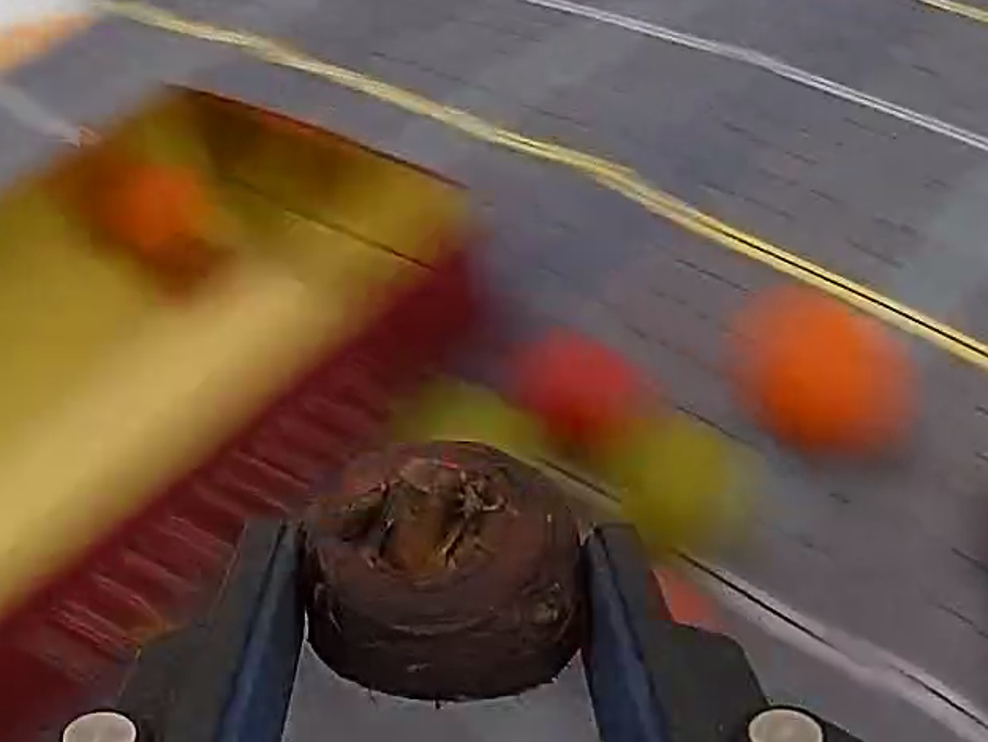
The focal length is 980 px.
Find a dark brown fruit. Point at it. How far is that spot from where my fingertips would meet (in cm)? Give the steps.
Where the fingertips would meet: at (446, 574), depth ≈ 12.9 cm
Dark brown fruit: at (448, 587), depth ≈ 10.1 cm
Forward = object depth − fingertip depth = 10.1 − 12.9 = -2.8 cm
Right of the fingertips ≈ 0.0 cm
Down from the fingertips ≈ -0.7 cm
Total distance = √(forward² + right² + down²) = √((-2.8)² + 0.0² + (-0.7)²) = 2.9 cm
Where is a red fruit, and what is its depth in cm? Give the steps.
Position in the image: (580, 388)
Edge pixels: (541, 421), (614, 351)
Span in pixels = √((614 − 541)² + (421 − 351)²) = 101 px
True span ≈ 2.7 cm
Depth = focal length × true span / span in pixels = 980 × 2.7 / 101 = 26.2 cm
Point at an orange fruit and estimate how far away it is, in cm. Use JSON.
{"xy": [825, 380], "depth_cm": 23.2}
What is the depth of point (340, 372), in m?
0.260
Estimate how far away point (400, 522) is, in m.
0.108
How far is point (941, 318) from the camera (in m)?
0.272
